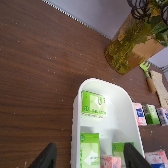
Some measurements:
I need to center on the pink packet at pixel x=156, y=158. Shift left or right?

Right.

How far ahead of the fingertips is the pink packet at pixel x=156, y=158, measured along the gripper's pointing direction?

About 86 millimetres.

